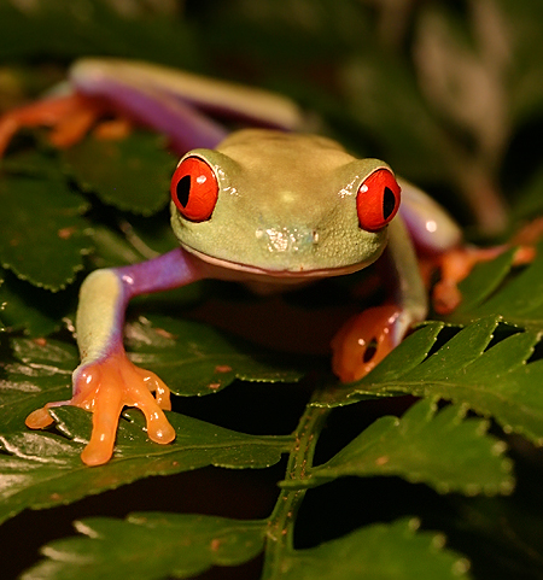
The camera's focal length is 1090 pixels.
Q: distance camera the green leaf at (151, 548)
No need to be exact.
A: 9 centimetres
